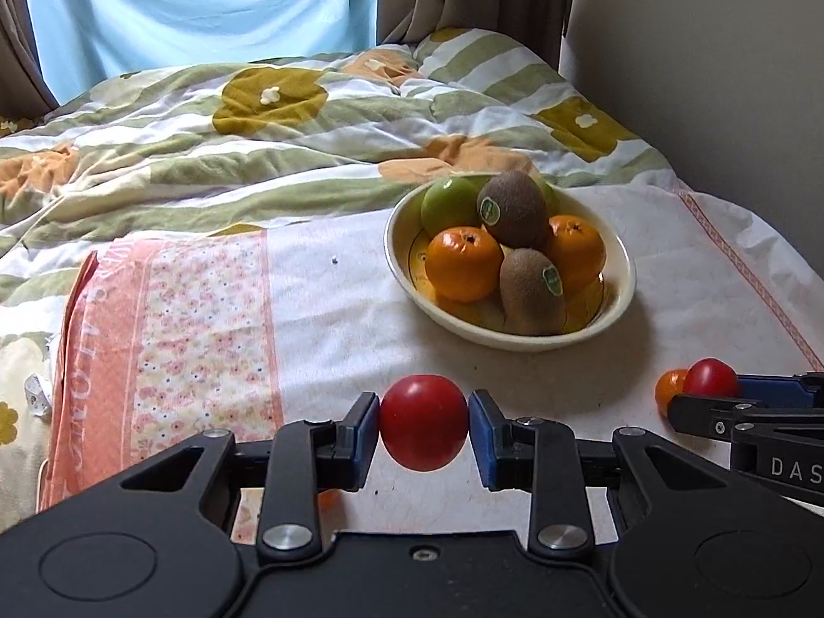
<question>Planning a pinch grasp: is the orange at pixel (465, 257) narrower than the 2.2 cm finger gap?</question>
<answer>no</answer>
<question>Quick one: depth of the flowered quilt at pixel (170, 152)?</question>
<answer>roughly 82.4 cm</answer>
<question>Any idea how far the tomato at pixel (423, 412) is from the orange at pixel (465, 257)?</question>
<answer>roughly 19.3 cm</answer>
